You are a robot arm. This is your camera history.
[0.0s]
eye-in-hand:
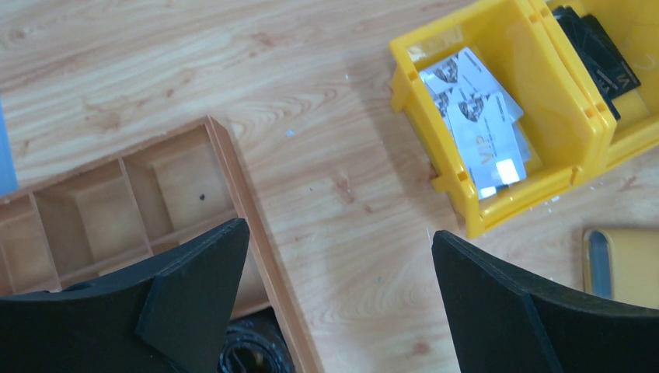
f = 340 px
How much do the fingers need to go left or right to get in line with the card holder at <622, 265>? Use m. The off-center distance of the card holder at <622, 265> from the gripper centerline is 0.250 metres right.
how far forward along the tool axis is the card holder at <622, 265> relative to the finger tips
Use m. In the pointing direction, the distance still to close between the jaws and the card holder at <622, 265> is 0.058 metres.
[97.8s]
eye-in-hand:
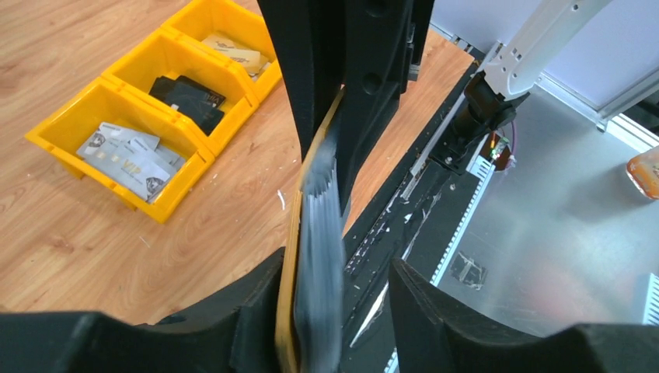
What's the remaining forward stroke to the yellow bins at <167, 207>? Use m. The approach-axis offset between the TCP and the yellow bins at <167, 207> is 0.176 metres.
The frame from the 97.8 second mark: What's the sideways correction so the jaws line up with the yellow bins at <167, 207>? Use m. Taken left-right from the claw, the yellow bins at <167, 207> are located 0.221 metres left.
